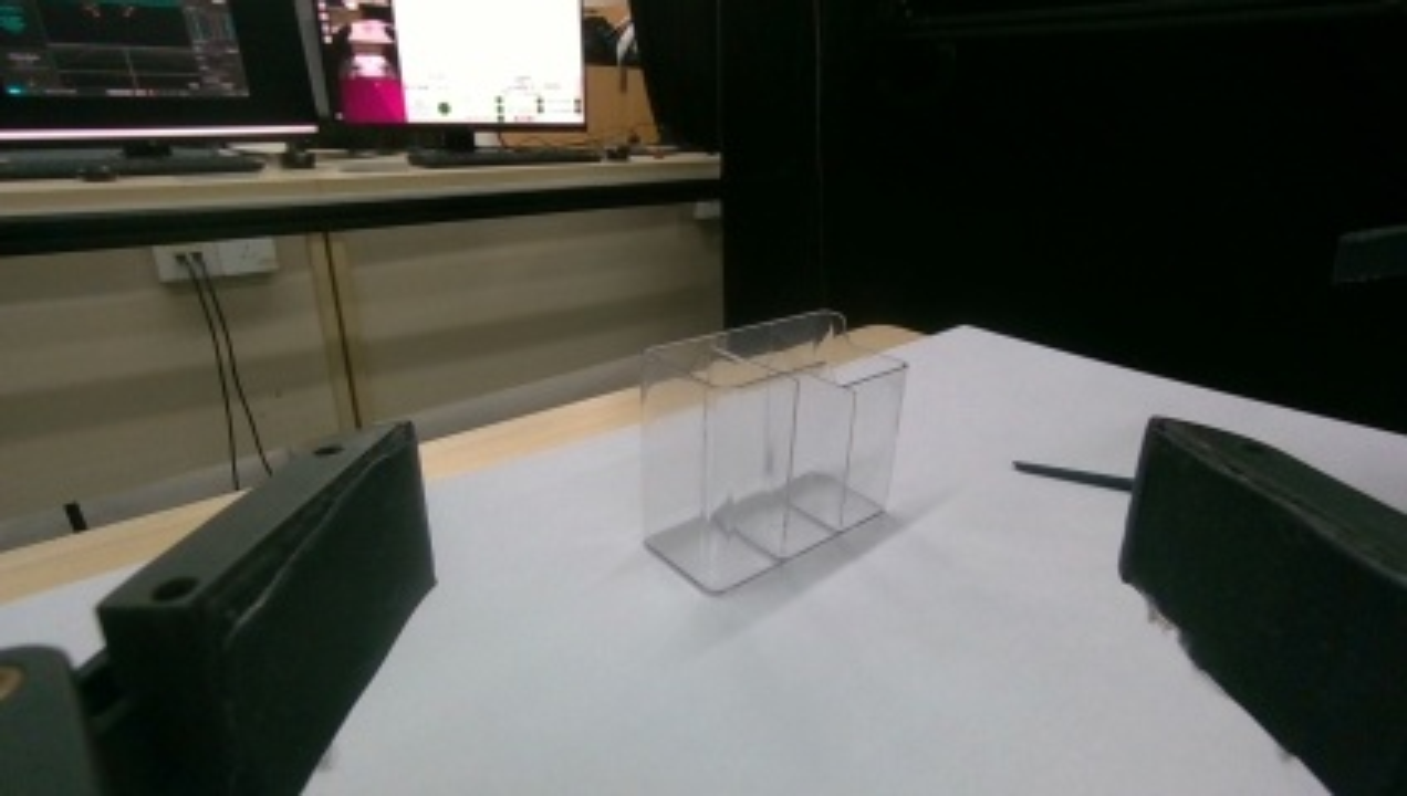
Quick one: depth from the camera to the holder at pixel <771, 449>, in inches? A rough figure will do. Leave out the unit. 12
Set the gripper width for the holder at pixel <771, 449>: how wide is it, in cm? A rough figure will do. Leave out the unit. 14
